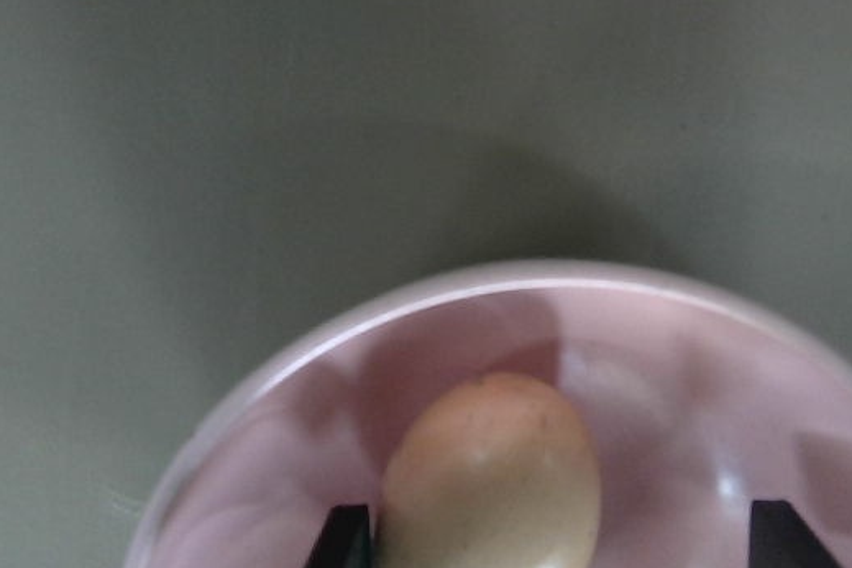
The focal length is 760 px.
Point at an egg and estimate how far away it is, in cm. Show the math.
Position in the image: (486, 524)
Opposite edges: (380, 512), (600, 512)
Apparent size = 600 - 380 = 220 px
Physical size ≈ 4.1 cm
Depth = focal length * physical size / apparent size = 760 * 4.1 / 220 = 14.2 cm
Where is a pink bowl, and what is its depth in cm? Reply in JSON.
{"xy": [716, 409], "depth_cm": 16.0}
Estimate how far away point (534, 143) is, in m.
0.156
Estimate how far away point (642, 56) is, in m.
0.153
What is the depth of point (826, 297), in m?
0.167
